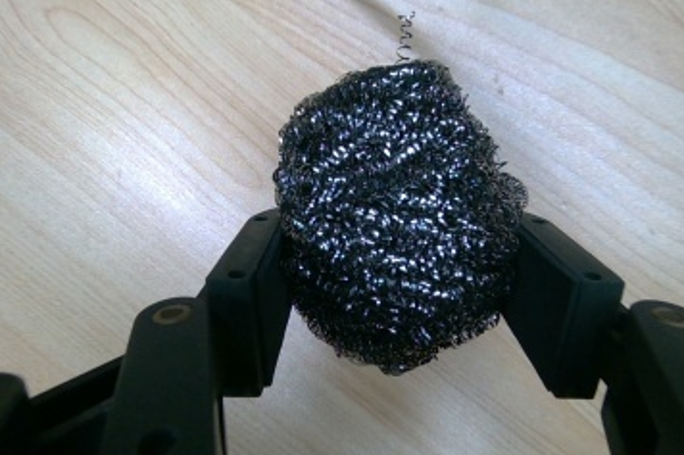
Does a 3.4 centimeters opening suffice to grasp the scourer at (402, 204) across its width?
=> no
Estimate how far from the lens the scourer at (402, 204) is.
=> 7.1 centimeters
